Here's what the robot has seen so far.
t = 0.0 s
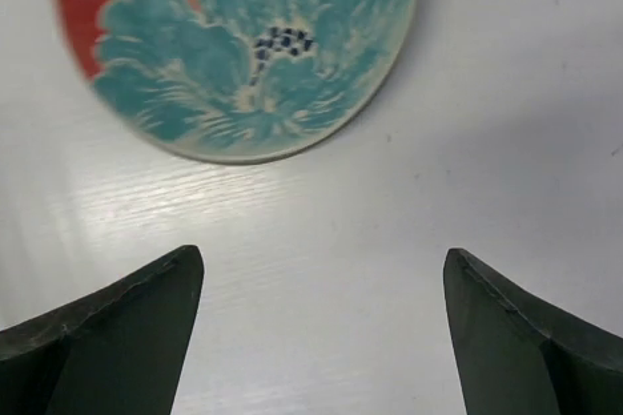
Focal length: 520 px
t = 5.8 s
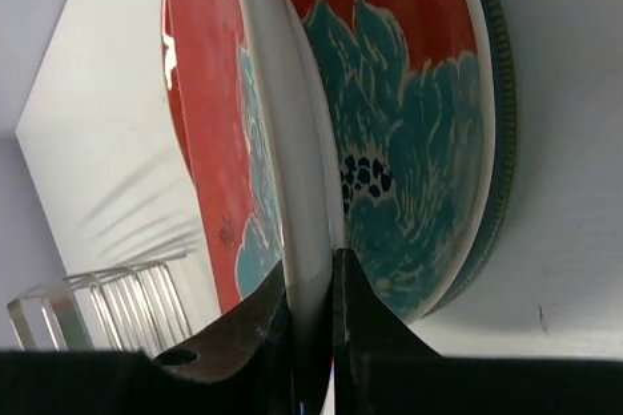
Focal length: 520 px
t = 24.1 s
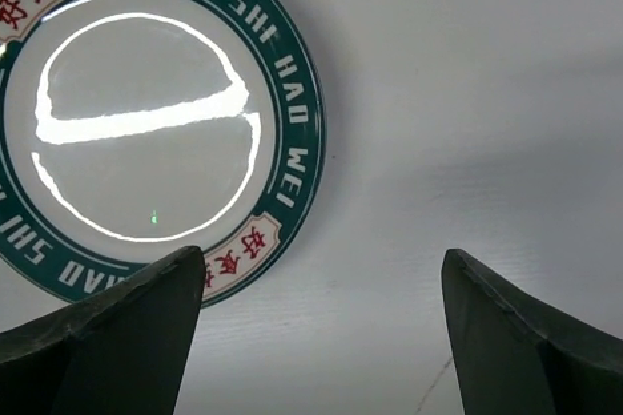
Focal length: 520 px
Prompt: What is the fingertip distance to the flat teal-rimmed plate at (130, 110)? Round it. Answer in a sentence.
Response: From the end effector fingertips to the flat teal-rimmed plate at (130, 110) it is 0.19m.

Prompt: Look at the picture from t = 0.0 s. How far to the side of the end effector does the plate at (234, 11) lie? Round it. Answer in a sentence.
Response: For the fingers to line up with the plate at (234, 11), the hand should shift 0.06m left.

